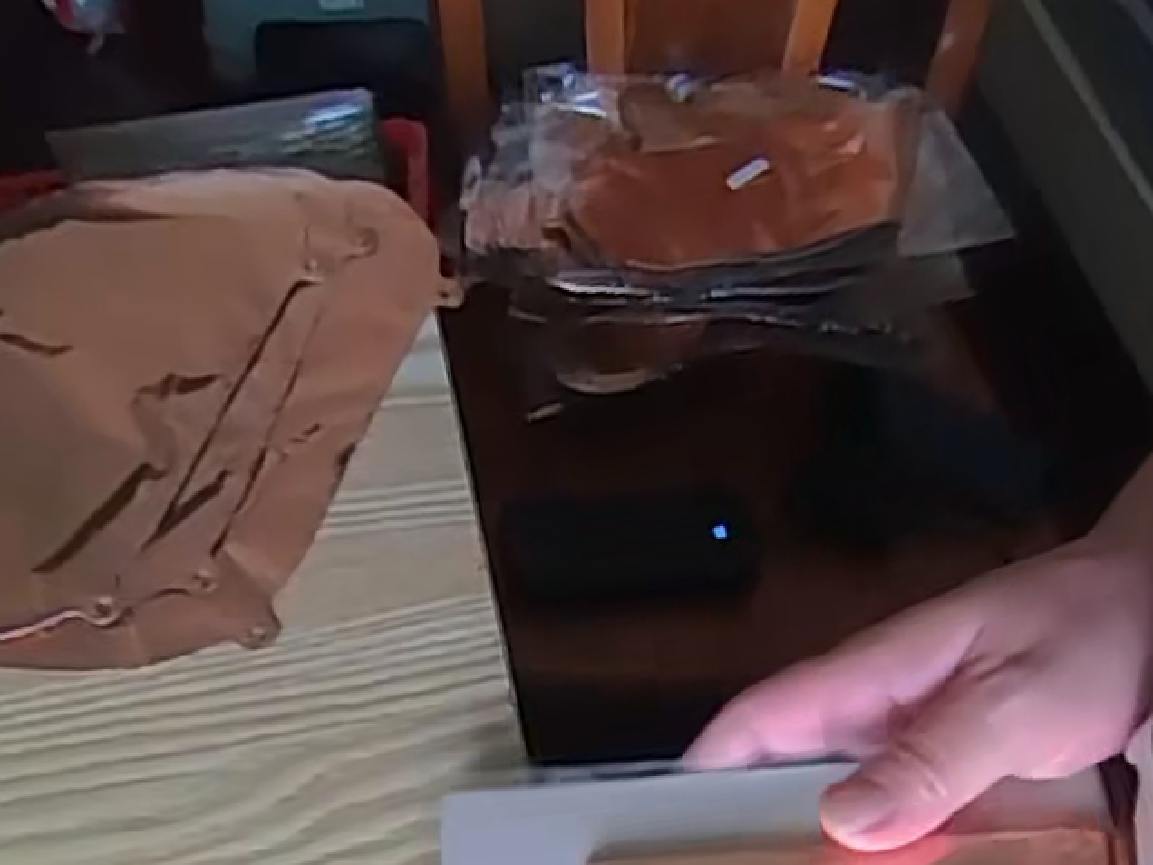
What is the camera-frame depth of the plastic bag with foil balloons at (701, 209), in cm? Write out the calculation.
Edges: (456, 216), (1011, 233)
True size parallel to the image plane ≈ 38.0 cm
Apparent size = sqrt((1011 - 456)^2 + (233 - 216)^2) = 555 px
Focal length ≈ 1220 px
Depth = focal length * true size / apparent size = 1220 * 38.0 / 555 = 83.5 cm
